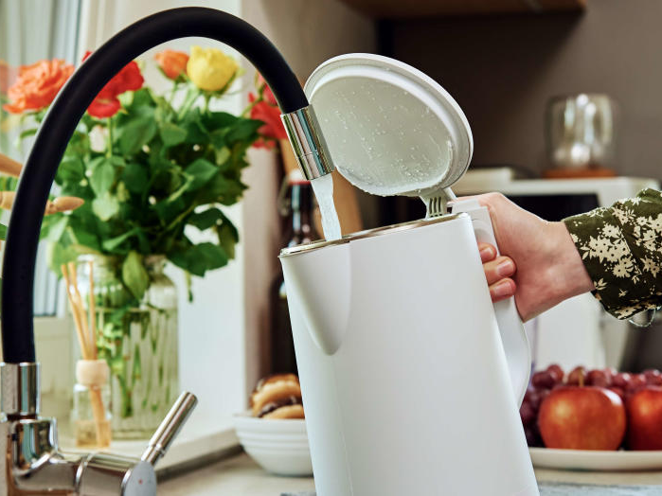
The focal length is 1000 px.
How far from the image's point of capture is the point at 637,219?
0.77m

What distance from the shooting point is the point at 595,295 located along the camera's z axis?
2.63 feet

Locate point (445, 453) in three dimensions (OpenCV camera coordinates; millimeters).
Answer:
(69, 124, 597)

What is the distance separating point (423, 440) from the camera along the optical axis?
59 cm

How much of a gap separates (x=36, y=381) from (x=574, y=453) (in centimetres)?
76

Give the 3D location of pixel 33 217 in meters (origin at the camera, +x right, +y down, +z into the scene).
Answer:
(-0.14, -0.01, 0.49)

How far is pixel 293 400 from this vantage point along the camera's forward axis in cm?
110

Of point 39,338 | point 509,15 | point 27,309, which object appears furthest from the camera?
point 509,15

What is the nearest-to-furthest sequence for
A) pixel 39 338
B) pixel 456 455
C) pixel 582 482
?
pixel 456 455 < pixel 582 482 < pixel 39 338

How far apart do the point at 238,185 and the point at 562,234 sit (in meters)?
0.44

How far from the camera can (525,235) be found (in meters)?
0.85

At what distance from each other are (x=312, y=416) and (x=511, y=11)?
4.96ft

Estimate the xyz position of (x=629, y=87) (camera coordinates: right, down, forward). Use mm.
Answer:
(588, -316, 1955)

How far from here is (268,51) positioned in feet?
1.93

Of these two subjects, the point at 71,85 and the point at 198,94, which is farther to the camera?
the point at 198,94

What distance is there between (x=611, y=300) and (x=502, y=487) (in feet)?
0.78

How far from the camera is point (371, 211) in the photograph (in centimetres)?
192

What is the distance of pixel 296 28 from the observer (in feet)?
5.13

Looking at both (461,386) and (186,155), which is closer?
(461,386)

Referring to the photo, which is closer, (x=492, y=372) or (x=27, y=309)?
(x=27, y=309)

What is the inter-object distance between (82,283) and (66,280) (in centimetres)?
2

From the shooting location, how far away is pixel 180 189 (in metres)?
1.08

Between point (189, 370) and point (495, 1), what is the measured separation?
37.1 inches
